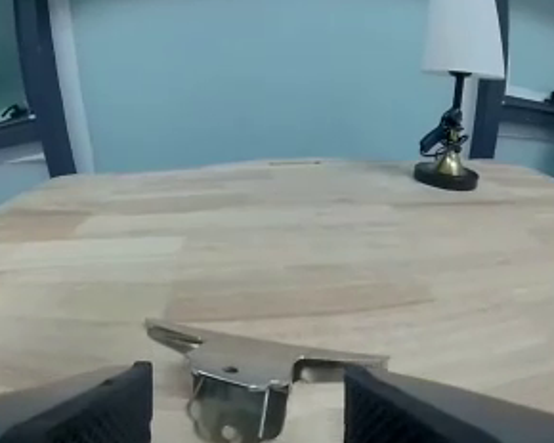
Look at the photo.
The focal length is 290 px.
Prompt: What is the true 3D distance from point 190,117 to the metal bracket at 247,379?
Response: Roughly 1.015 m

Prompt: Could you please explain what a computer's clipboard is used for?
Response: It temporarily holds copied or cut data so that it can be pasted elsewhere.

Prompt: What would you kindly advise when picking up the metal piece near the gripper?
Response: Grip it gently, minding the edges

Prompt: What depth would a depth sensor at the camera report for point 333,285?
Response: Roughly 0.258 m

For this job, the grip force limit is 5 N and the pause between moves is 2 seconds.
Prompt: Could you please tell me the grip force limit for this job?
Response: 5 N

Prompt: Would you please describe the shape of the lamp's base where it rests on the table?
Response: Round, like a disc

Prompt: Between point 163,81 and the metal bracket at 247,379, which is nearer the lens?
Response: The metal bracket at 247,379

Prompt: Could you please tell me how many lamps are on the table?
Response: One

Prompt: Depth check: which is nearer the camera, point 455,117 or point 451,256?
Response: Point 451,256

